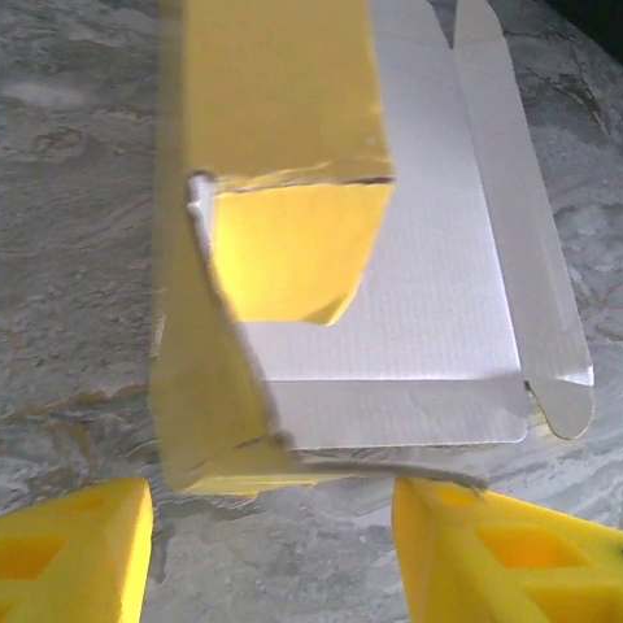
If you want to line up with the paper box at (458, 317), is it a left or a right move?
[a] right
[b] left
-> [a] right
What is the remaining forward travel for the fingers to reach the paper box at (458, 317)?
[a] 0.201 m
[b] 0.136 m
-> [b] 0.136 m
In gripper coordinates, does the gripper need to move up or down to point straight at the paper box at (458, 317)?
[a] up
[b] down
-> [b] down
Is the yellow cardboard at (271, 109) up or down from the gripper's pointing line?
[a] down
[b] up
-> [b] up
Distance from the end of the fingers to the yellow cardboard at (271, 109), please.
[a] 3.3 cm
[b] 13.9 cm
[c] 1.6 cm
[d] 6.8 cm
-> [d] 6.8 cm
